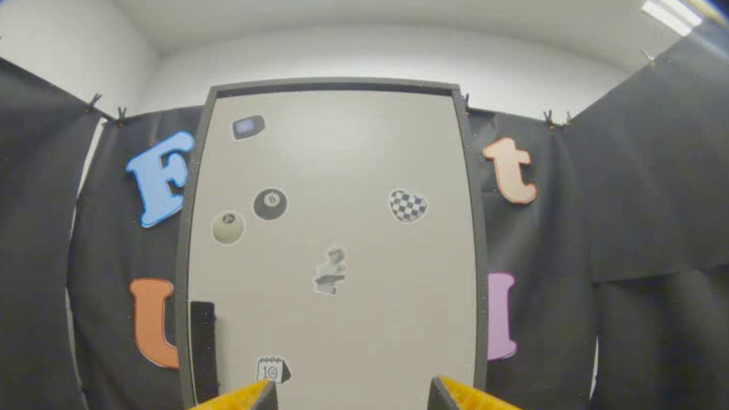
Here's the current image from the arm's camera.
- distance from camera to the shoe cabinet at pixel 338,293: 36.9 centimetres
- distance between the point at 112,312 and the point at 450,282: 116.0 centimetres
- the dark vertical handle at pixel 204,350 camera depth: 30.8 centimetres
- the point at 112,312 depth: 85.5 centimetres
